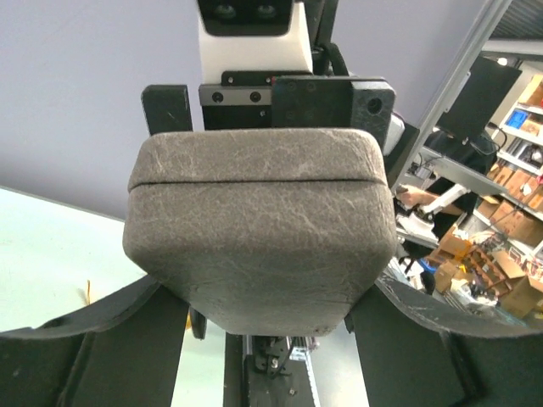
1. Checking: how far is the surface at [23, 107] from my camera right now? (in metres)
0.718 metres
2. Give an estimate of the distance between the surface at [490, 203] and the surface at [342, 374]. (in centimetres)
445.0 centimetres
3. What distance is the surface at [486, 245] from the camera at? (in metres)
3.685 metres
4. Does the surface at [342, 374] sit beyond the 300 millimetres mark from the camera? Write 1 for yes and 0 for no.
1
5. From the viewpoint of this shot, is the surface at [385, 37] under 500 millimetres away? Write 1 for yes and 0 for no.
0
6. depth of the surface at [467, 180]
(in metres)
1.054 metres
